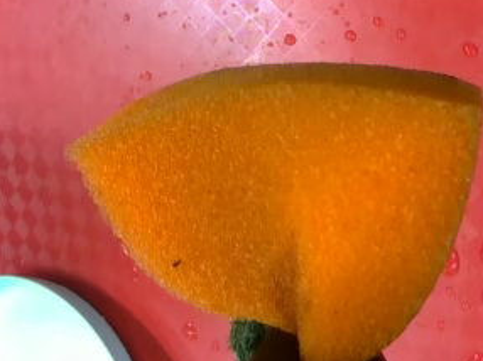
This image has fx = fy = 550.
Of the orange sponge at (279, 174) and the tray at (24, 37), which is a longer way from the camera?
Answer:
The tray, it's more distant.
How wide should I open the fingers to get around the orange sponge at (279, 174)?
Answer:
Around 0.048 metres across.
